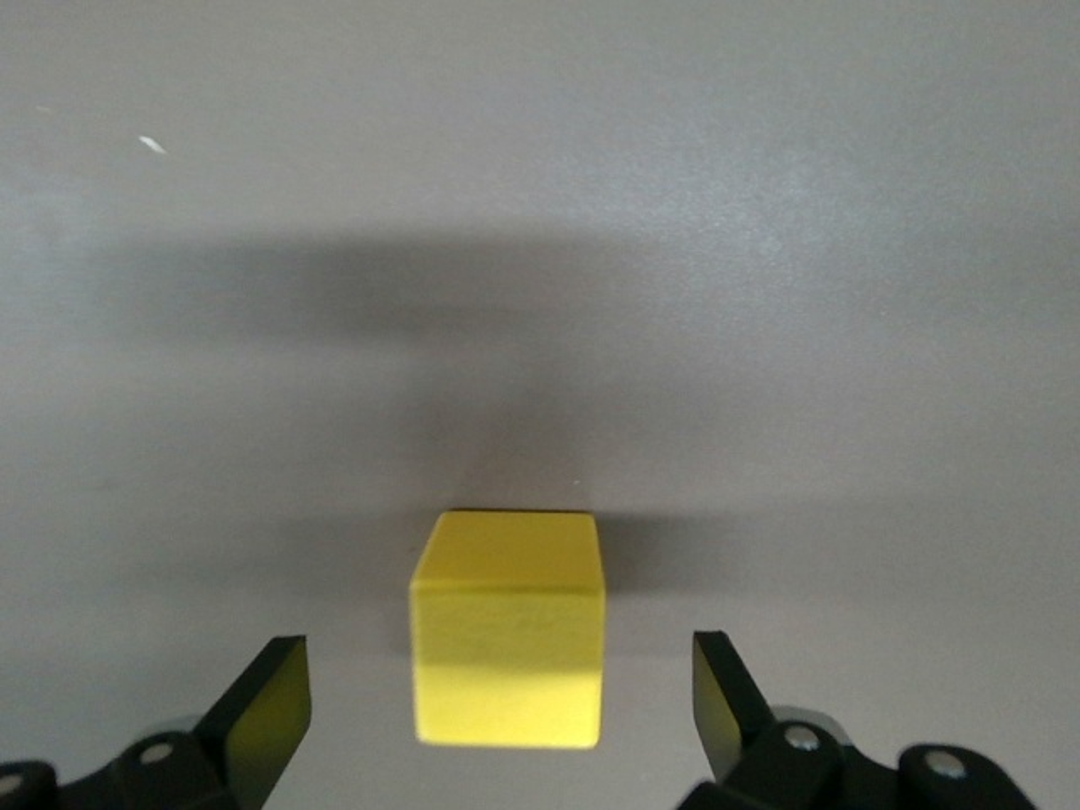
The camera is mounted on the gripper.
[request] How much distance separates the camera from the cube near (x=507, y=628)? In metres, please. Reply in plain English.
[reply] The distance between the lens and the cube near (x=507, y=628) is 0.168 metres.
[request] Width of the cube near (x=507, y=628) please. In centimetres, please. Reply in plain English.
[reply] The cube near (x=507, y=628) is approximately 5.0 centimetres in width.
